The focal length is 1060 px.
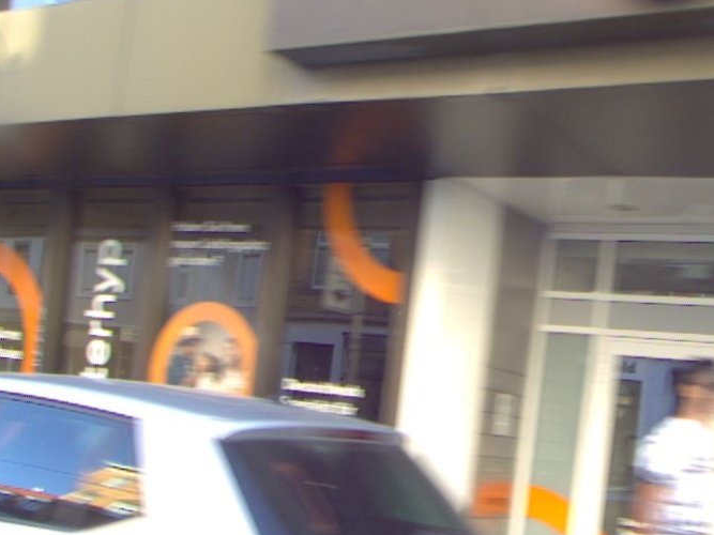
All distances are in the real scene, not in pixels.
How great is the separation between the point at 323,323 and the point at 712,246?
551 cm

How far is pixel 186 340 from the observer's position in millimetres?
8442

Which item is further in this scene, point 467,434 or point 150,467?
point 467,434

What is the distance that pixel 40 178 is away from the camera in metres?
9.26

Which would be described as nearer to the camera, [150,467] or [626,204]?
[150,467]

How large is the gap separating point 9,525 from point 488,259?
4.80 meters

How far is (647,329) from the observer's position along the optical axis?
7633mm

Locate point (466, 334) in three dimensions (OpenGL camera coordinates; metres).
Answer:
(0.76, -0.44, -7.32)

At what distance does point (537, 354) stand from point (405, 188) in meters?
1.64

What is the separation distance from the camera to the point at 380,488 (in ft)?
10.9

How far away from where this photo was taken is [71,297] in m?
9.43

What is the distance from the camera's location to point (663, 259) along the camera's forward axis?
7986mm

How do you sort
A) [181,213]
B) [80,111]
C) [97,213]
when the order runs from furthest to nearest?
[97,213] > [181,213] > [80,111]

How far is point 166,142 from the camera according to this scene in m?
7.32

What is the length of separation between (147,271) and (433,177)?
2689mm

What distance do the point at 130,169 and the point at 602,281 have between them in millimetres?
4097

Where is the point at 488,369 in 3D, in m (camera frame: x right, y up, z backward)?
(0.94, -0.69, -7.46)

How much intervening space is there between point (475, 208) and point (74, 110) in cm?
266

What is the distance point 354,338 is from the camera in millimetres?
12811

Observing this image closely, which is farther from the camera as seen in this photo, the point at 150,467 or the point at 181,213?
the point at 181,213

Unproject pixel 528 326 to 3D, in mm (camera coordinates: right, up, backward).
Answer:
(1333, -438, -8157)

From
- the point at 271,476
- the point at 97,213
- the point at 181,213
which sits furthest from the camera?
the point at 97,213

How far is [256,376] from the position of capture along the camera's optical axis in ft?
25.7
